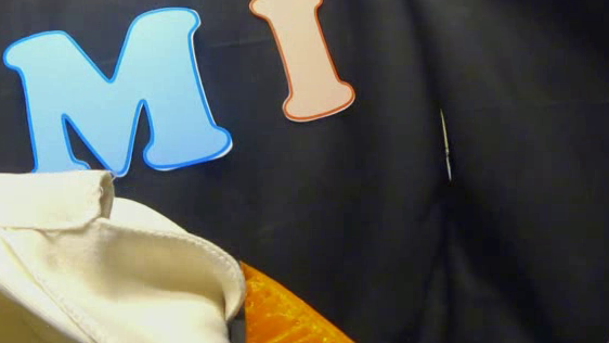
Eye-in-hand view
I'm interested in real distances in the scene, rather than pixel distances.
- How far is it from point 49,42 over to point 9,100? Reply in plain English.
- Point 49,42 and point 9,100 sit about 12.7 cm from each other.
- How far is it from point 341,192 over to point 223,164? Reply in plain English.
- Point 341,192 and point 223,164 sit about 25.3 cm from each other.
- How far is it from point 378,109 over to point 296,223? Reply in plain English.
- Point 378,109 and point 296,223 sit about 31.8 cm from each other.
- How far does point 49,42 lie from the point of view of this shot? Reply in plain English.
- In this image, the depth of point 49,42 is roughly 39.7 cm.
